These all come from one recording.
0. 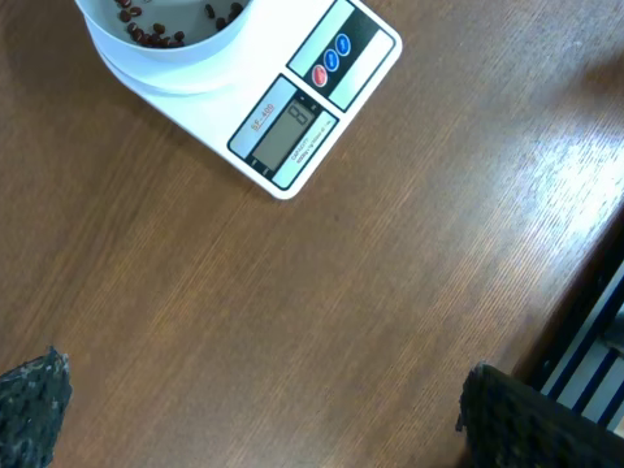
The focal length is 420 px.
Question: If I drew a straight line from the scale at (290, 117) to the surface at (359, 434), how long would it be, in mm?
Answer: 245 mm

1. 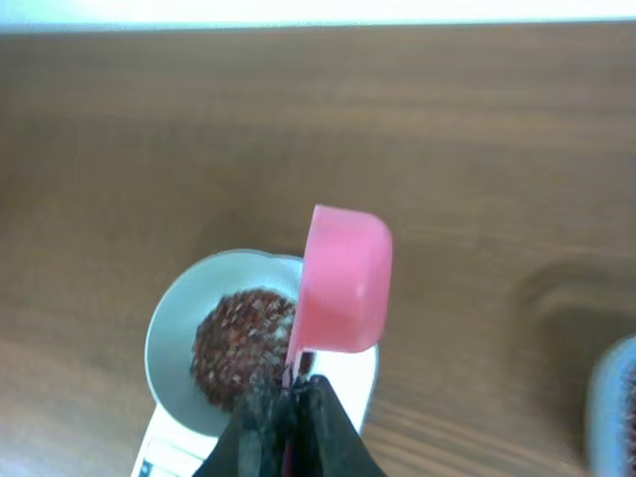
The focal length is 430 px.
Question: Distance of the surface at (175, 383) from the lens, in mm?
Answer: 284 mm

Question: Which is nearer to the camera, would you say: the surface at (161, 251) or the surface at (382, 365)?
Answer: the surface at (382, 365)

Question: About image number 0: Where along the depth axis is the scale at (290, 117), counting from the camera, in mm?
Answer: 309 mm

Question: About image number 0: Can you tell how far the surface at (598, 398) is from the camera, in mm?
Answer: 326 mm

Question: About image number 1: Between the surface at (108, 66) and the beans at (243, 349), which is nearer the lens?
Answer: the beans at (243, 349)

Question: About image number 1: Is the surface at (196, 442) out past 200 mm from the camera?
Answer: yes

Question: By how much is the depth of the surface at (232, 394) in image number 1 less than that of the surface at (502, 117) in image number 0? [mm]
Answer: 49 mm

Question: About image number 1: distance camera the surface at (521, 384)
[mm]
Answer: 306 mm

